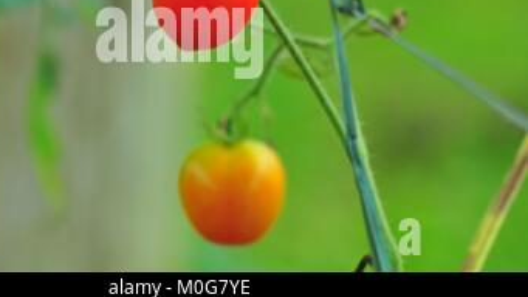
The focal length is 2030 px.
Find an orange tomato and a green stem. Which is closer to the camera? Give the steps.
Orange tomato: pixel (233, 191), depth ≈ 64.7 cm
Green stem: pixel (353, 152), depth ≈ 54.6 cm
Depths: 54.6 < 64.7
Answer: green stem
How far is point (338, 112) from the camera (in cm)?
55.0
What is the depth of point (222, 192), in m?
0.64
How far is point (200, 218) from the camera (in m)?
0.64
